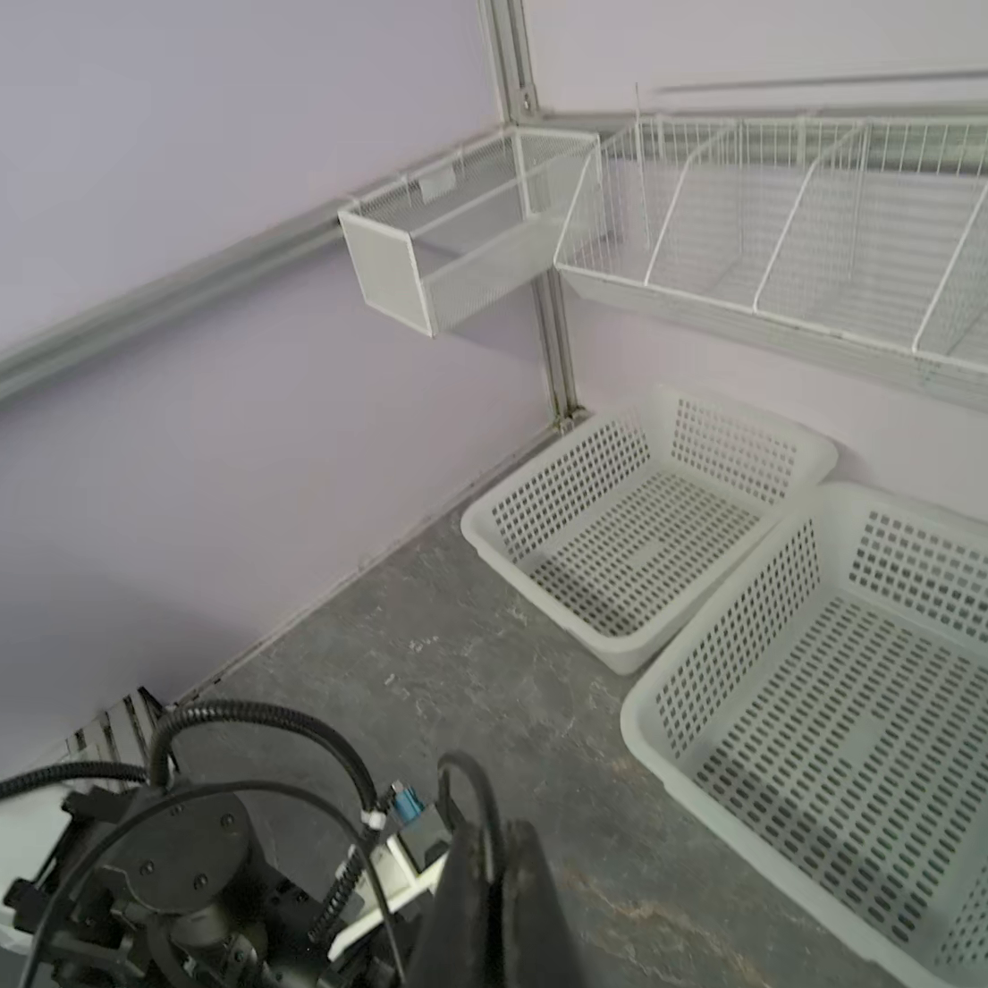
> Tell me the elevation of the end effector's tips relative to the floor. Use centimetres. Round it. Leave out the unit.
44
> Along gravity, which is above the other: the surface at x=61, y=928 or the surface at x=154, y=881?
surface at x=154, y=881
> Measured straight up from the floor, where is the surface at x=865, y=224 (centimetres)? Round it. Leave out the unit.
31
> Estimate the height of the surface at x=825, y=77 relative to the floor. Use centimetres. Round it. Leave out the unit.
41
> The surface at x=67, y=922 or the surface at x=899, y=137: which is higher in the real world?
surface at x=899, y=137
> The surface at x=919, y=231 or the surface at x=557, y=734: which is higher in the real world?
surface at x=919, y=231
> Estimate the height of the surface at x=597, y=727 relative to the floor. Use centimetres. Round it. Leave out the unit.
0
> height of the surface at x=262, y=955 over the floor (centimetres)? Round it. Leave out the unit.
19
